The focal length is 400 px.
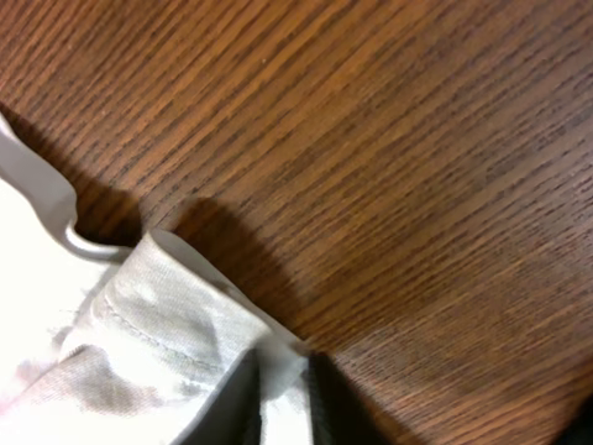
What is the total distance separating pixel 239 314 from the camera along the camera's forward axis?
9.7cm

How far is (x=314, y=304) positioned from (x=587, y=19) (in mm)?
82

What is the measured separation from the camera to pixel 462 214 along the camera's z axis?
0.089 metres

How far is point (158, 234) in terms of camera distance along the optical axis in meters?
0.097

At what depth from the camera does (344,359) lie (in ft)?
0.336

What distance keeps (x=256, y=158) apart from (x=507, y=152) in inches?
2.13

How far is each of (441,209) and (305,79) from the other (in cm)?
4.1

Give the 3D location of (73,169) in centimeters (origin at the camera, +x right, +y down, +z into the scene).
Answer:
(-5.5, -1.3, 9.8)

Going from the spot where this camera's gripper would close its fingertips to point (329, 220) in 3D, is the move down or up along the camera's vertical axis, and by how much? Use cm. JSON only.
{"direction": "up", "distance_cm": 3.5}

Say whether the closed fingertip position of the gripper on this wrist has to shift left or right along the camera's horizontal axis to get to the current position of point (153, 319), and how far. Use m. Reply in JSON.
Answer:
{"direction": "left", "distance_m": 0.034}

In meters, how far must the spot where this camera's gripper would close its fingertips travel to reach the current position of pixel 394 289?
0.031

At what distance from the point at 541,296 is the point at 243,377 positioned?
2.73 inches

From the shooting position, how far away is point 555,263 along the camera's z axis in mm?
89

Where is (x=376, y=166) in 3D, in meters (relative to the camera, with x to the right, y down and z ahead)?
(0.018, -0.012, 0.089)

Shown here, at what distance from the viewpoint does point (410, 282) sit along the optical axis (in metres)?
0.095

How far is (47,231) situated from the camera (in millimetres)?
99

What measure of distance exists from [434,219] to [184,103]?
0.203ft

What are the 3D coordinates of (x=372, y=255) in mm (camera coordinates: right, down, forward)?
(18, 8, 94)

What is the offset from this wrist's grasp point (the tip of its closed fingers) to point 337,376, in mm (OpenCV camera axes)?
(9, -5, -18)

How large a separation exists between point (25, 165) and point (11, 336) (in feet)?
0.168

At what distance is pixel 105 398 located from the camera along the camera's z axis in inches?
4.27

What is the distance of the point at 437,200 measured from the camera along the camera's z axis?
89 millimetres
